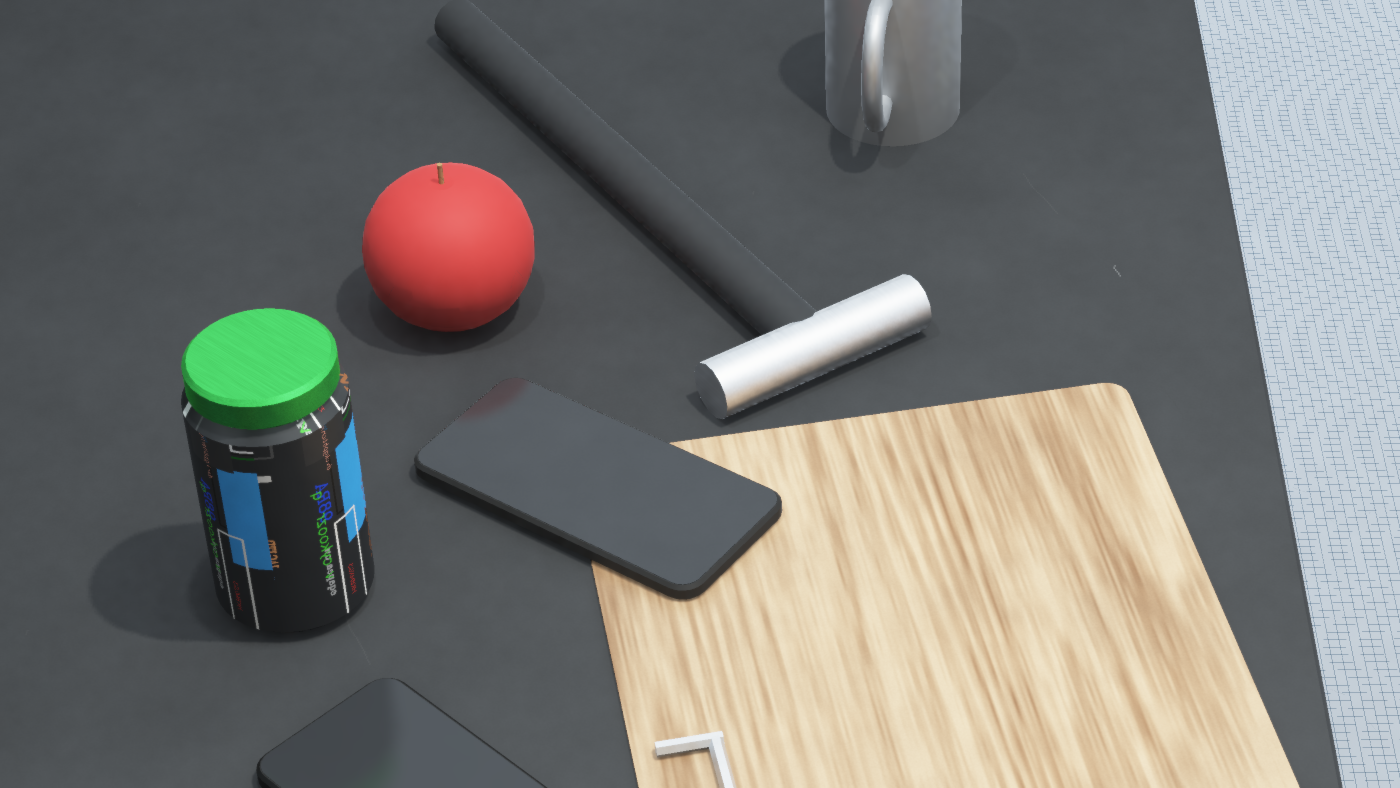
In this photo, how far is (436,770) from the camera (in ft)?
4.019

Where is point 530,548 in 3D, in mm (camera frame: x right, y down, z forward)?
(-72, 65, 1334)

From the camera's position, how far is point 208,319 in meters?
1.464

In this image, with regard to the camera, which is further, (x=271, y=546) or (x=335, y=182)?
(x=335, y=182)

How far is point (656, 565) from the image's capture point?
1.308m

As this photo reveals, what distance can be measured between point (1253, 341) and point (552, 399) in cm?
31.7

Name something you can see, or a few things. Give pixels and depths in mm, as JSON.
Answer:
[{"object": "phone", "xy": [599, 487], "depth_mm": 1347}]

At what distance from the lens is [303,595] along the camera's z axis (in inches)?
50.39

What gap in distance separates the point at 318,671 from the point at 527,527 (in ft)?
0.373

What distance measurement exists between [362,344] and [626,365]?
123 millimetres

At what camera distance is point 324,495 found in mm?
1255

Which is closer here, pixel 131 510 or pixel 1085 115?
pixel 131 510

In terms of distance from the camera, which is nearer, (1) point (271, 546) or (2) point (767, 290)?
(1) point (271, 546)

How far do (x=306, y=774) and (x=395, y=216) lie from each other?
29.3 centimetres

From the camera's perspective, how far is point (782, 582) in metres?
1.309

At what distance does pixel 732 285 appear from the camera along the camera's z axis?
1436 mm

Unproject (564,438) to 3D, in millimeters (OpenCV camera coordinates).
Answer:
(-59, 19, 1373)

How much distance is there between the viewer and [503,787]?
3.992 ft
